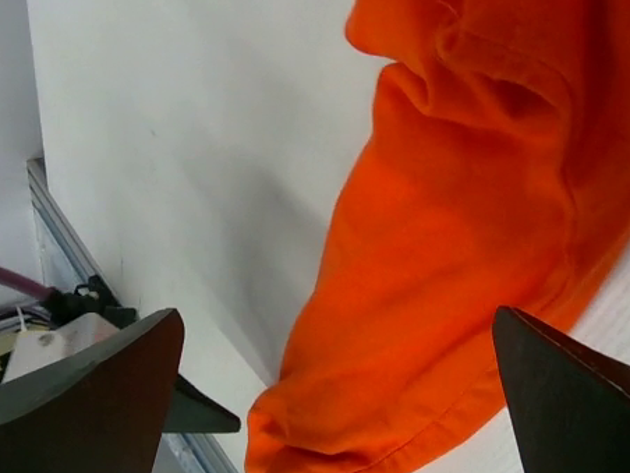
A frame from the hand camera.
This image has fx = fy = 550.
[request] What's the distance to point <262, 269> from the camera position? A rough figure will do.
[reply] 359 mm
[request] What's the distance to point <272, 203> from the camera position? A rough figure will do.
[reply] 326 mm
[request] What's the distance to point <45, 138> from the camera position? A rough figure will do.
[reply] 670 mm
